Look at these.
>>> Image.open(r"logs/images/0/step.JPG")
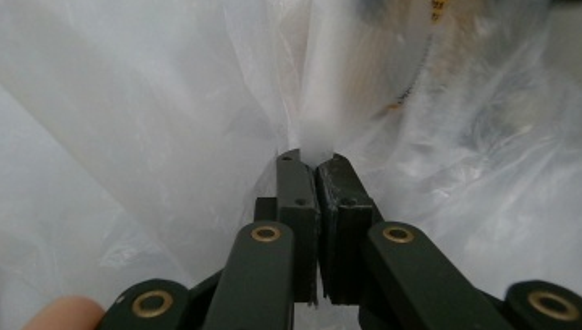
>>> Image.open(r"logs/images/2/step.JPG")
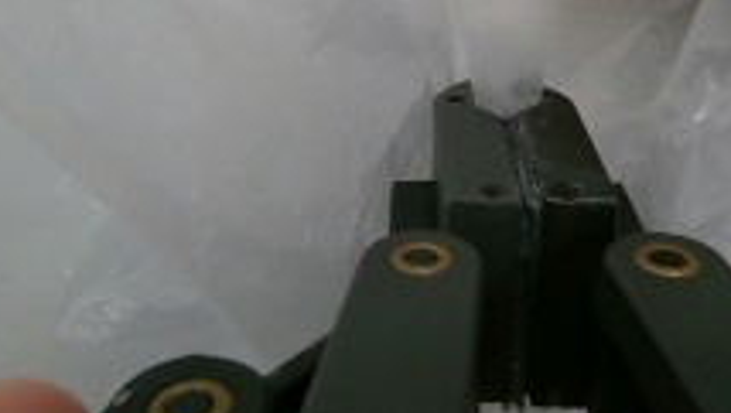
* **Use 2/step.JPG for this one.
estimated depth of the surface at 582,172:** 3.5 inches
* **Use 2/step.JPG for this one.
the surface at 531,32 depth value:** 4.6 inches
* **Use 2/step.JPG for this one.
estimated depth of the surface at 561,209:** 3.3 inches
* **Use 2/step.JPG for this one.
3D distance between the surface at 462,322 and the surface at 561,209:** 0.9 inches
